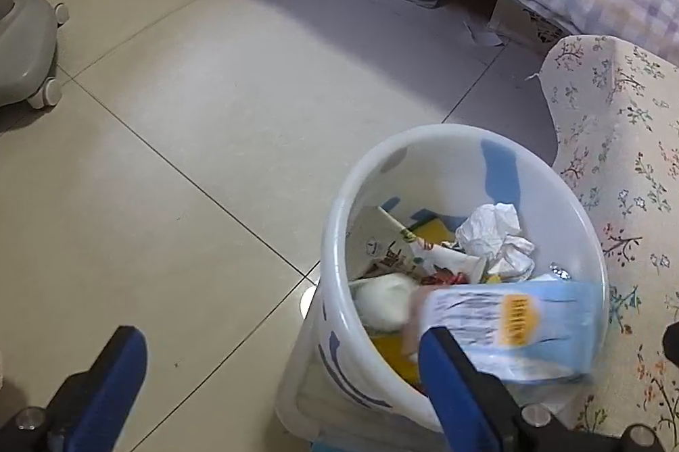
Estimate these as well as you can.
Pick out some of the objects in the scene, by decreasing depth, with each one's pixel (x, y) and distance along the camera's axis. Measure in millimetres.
white trash can: [446, 171], 272 mm
crumpled white tissue: [492, 231], 257 mm
crumpled white tissue: [382, 303], 247 mm

